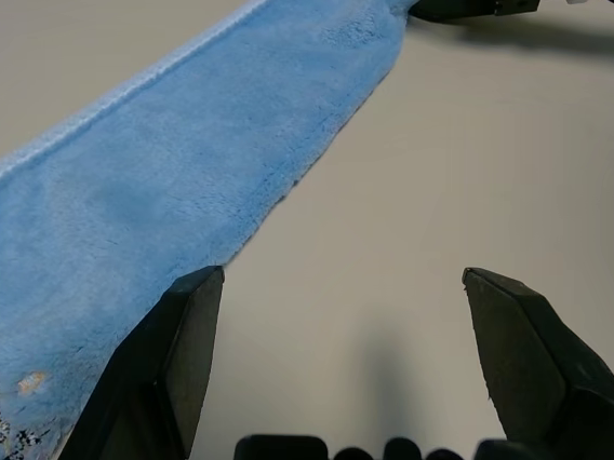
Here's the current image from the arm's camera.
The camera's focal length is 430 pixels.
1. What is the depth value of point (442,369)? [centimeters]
16.1 cm
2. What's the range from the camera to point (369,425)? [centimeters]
14.6 cm
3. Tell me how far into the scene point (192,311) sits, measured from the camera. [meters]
0.097 m
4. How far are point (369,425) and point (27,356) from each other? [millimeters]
122 mm
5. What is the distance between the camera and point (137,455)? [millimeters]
73 mm
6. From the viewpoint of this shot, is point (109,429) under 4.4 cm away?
No
